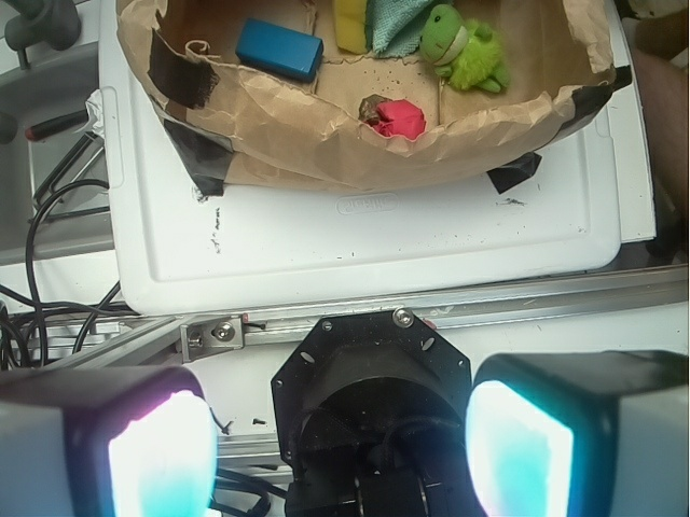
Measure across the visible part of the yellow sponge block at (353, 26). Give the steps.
Actual size: about 2.2 cm
Opposite edges: (335, 26), (364, 26)
Size in pixels = 364 - 335 = 29 px
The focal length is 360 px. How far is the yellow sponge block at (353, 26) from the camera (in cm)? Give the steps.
Distance = focal length * actual size / size in pixels = 360 * 2.2 / 29 = 27.3 cm
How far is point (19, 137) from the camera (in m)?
0.350
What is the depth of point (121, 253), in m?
0.288
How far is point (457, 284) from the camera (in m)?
0.284
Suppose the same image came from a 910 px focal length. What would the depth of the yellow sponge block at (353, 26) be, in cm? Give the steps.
Distance = focal length * actual size / size in pixels = 910 * 2.2 / 29 = 69.0 cm
